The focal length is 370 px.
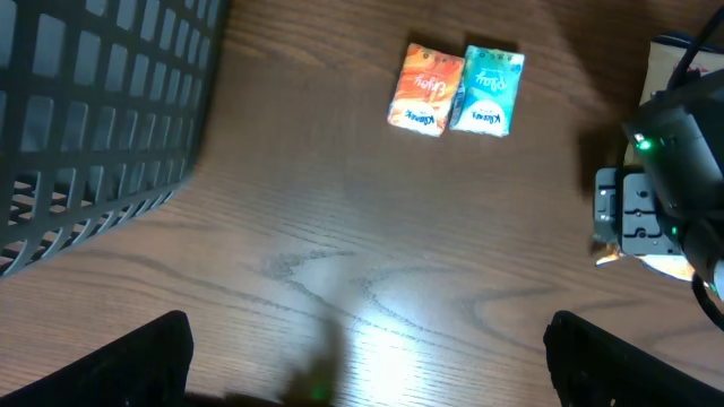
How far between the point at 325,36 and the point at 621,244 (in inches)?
12.62

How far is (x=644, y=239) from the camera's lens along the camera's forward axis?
0.281 m

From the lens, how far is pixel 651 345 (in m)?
0.383

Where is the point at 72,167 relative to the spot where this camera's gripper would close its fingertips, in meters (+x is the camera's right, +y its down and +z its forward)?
(-0.152, -0.053, 0.094)

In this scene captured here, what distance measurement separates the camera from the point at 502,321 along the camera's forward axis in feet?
1.275

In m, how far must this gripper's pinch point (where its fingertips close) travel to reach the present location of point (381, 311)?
0.310

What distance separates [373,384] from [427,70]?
1.091 feet

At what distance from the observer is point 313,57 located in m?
0.364

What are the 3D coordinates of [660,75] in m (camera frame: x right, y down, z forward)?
(0.271, -0.119, 0.334)

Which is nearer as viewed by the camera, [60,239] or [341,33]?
[60,239]

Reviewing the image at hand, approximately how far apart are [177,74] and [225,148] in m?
0.110

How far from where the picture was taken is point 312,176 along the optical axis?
37.9 cm

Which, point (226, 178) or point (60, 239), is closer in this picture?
point (60, 239)

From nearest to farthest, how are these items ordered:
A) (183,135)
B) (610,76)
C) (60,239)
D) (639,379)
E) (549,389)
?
(639,379)
(60,239)
(183,135)
(610,76)
(549,389)

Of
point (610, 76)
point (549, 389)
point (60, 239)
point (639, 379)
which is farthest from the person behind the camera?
point (549, 389)

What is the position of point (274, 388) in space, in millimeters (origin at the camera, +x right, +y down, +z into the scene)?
(-103, 208, 412)

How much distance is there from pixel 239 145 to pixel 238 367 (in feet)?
0.813

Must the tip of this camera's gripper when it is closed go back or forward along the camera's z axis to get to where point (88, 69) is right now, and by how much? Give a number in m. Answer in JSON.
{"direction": "forward", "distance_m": 0.086}

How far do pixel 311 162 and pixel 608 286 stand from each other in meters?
0.333

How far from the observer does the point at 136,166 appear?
0.256m

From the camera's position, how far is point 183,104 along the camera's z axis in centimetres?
30.6

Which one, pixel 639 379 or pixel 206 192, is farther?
pixel 206 192

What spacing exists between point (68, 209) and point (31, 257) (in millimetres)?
28

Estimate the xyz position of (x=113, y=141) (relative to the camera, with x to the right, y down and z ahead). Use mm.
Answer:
(-151, -38, 218)

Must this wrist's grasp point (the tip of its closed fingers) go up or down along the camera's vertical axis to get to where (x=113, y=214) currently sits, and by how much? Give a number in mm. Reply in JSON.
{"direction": "up", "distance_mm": 27}

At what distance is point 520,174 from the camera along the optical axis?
368 millimetres

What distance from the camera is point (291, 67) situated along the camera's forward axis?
0.366 metres
